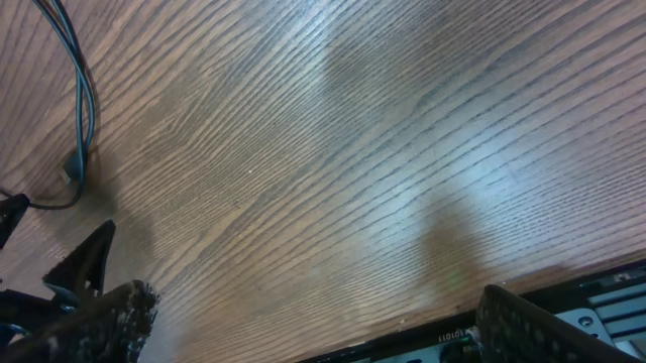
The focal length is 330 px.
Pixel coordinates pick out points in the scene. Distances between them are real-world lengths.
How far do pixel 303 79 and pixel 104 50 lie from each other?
0.152 metres

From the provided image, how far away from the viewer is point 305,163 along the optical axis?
25.9 centimetres

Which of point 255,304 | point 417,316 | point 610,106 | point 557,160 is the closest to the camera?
point 610,106

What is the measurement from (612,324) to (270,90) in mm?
316

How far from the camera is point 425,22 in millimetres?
195

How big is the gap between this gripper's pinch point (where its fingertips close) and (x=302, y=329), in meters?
0.303

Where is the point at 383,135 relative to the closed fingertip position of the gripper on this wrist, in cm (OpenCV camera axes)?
(4.6, -6.7, 14.1)

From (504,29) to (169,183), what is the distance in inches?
11.03

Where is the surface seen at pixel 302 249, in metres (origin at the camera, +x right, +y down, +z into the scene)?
(-0.017, 0.065, 0.306)

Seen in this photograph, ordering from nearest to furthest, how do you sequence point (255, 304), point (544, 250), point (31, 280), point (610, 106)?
point (610, 106), point (544, 250), point (255, 304), point (31, 280)

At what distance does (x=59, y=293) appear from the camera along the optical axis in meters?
0.247

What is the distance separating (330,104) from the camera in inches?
9.10

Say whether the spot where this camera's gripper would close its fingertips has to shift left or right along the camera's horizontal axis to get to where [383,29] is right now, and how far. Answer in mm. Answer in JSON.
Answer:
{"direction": "right", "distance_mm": 39}

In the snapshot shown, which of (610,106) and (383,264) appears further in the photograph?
(383,264)

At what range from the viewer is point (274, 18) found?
0.209 m

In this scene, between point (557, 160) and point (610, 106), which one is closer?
point (610, 106)

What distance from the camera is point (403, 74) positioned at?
8.36 inches

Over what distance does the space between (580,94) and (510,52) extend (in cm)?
5.2

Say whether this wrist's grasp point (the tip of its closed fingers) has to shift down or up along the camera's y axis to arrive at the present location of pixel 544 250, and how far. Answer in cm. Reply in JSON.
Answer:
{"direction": "down", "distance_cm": 2.1}

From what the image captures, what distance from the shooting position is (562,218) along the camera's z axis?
0.242 m

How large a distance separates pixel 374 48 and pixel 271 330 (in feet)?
1.056

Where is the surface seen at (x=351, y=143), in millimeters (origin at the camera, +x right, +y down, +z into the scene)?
(24, -27, 243)

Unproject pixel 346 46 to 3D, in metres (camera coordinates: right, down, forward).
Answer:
(0.017, -0.086, 0.210)

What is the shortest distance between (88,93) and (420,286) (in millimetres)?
329

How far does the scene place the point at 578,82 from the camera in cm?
19.6

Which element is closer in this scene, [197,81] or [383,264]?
[197,81]

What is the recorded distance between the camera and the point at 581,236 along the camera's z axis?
0.811 feet
